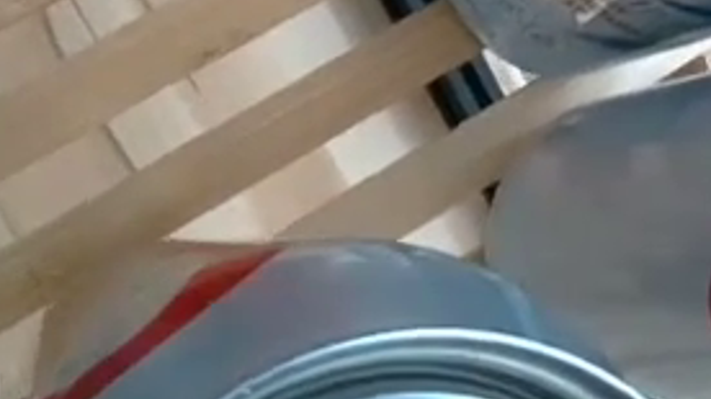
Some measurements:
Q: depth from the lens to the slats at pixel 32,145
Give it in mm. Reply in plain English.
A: The z-distance from the camera to the slats at pixel 32,145 is 164 millimetres.
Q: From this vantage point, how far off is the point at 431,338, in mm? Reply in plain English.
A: The point at 431,338 is at a depth of 65 millimetres.
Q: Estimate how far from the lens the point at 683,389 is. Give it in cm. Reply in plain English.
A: Seen from the camera, the point at 683,389 lies at a depth of 14.4 centimetres.
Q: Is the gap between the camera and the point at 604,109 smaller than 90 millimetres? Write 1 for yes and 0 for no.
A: 0
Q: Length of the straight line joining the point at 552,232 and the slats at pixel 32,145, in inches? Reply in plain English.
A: The real-world distance between the point at 552,232 and the slats at pixel 32,145 is approximately 4.1 inches.
